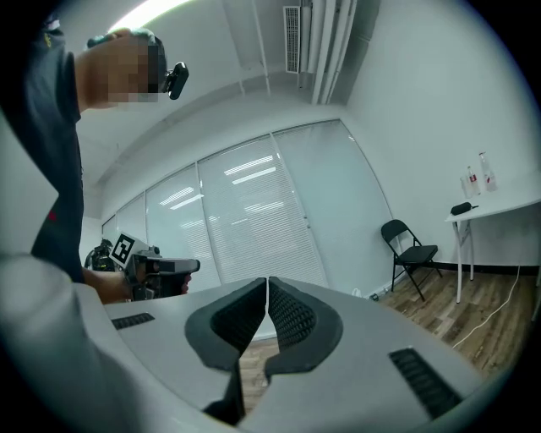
depth to the spot at <254, 218> = 1.4 metres
the spot at <171, 247> z distance from camera = 1.5 metres
direct distance the spot at <278, 260>–the spot at <171, 247> = 1.4 metres
the spot at <198, 140> / the spot at <254, 218> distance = 1.6 metres
the spot at <198, 140> camera distance = 1.7 metres
nearer of the spot at <235, 144> and the spot at <278, 260> = the spot at <278, 260>
